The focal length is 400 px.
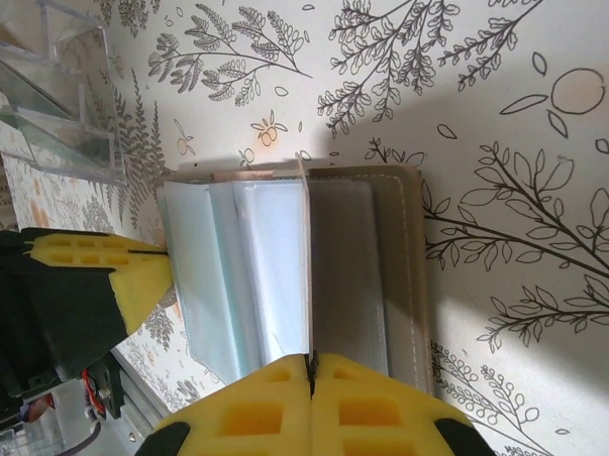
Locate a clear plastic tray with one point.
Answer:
(51, 93)

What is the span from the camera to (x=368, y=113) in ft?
0.367

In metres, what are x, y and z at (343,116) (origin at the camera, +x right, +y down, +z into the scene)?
(0.012, -0.033, 0.118)

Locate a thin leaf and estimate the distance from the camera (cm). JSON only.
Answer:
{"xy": [305, 265], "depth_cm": 13.2}

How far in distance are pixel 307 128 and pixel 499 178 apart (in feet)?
0.205

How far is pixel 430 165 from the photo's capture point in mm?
102

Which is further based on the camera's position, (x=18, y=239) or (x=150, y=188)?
(x=150, y=188)

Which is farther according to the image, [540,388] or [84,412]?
[84,412]

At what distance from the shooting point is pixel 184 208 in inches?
7.36

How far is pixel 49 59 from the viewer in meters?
0.212

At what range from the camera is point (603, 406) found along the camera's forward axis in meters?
0.087

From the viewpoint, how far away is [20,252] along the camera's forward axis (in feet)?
0.569

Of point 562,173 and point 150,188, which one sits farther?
point 150,188

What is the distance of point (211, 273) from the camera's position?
0.180 meters

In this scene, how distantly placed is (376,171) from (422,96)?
0.024 m

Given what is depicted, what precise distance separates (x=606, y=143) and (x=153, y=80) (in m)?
0.188

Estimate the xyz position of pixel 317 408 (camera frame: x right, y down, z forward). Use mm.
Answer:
(2, 31, 67)

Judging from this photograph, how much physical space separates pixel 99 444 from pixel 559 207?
0.584 m

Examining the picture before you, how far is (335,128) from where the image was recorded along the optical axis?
0.397 feet
